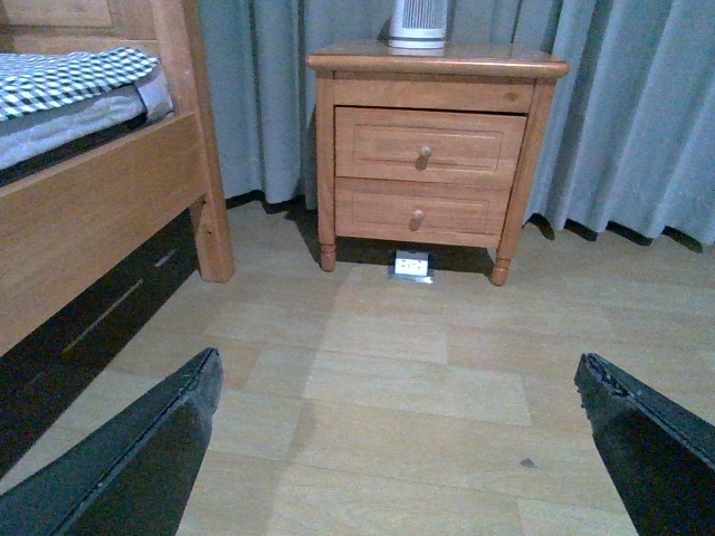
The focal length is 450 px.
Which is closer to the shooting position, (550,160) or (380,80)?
(380,80)

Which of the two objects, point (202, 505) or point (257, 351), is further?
point (257, 351)

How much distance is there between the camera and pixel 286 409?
733mm

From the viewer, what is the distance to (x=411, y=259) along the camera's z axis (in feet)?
3.595

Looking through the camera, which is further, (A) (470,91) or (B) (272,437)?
(A) (470,91)

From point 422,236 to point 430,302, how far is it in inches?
5.83

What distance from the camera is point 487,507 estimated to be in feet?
1.930

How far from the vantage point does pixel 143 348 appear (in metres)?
0.852

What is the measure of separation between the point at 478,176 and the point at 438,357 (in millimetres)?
369

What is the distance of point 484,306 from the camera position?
3.236 ft

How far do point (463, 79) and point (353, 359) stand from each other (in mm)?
553

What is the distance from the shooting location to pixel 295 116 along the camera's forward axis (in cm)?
114.2

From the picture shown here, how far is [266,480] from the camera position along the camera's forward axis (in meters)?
0.621

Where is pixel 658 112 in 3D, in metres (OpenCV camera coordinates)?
(0.705, -0.380, 1.033)

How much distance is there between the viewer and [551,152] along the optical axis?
114.5 centimetres

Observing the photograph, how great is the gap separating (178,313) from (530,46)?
966mm

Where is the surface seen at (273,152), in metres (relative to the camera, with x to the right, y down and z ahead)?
(-0.219, -0.318, 1.162)
